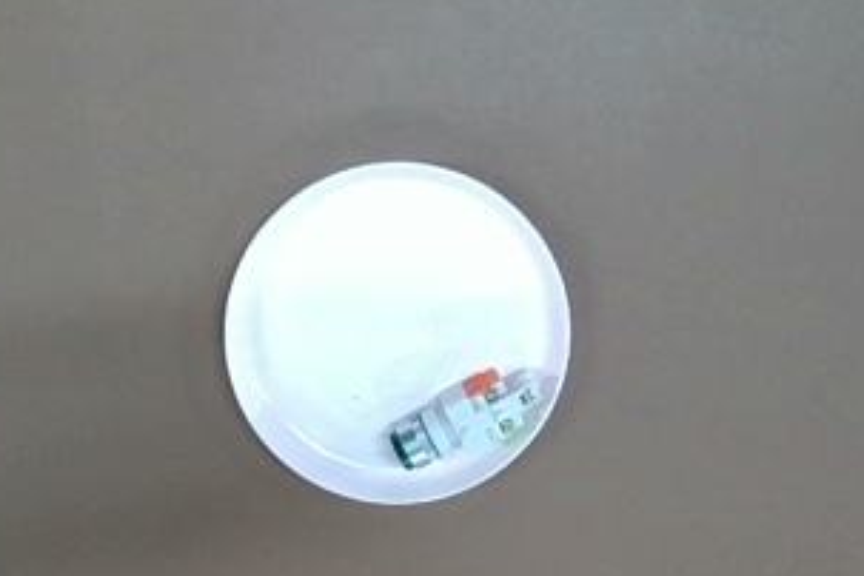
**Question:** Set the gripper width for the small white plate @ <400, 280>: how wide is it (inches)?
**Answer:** 7.4

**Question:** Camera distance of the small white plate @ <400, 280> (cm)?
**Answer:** 60.4

